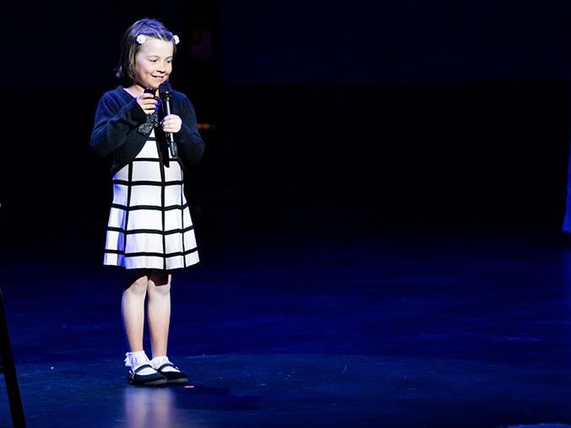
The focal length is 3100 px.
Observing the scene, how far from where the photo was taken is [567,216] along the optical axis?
1649cm

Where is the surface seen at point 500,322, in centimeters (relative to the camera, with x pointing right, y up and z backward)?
(77, -39, -1106)

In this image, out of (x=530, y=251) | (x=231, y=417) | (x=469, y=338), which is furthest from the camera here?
(x=530, y=251)

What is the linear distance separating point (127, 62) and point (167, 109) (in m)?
0.38

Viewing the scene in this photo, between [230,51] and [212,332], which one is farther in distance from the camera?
[230,51]

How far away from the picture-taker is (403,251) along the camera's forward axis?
15.7m

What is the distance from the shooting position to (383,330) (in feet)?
35.1

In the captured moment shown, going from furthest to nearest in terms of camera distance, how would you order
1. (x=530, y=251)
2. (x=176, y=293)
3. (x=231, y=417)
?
(x=530, y=251) > (x=176, y=293) > (x=231, y=417)

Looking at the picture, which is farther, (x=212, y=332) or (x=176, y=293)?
(x=176, y=293)

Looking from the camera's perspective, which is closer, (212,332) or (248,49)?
(212,332)

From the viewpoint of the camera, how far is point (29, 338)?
10472 millimetres

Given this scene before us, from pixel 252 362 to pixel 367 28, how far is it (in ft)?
38.6

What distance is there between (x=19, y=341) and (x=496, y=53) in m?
11.3

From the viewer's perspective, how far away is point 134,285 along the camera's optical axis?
886 cm

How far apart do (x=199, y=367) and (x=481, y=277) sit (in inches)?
172

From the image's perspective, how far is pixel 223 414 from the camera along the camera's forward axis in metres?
7.88

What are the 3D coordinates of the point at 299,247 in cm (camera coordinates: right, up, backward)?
(7, -18, -1621)

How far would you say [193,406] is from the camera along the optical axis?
8.11 meters

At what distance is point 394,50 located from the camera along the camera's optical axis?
2128 cm

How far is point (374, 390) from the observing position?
851 centimetres

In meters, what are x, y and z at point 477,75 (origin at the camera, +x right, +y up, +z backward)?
(1.33, 0.96, -21.41)

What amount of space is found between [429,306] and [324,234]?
5.74 metres

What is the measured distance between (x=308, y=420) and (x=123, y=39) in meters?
1.57
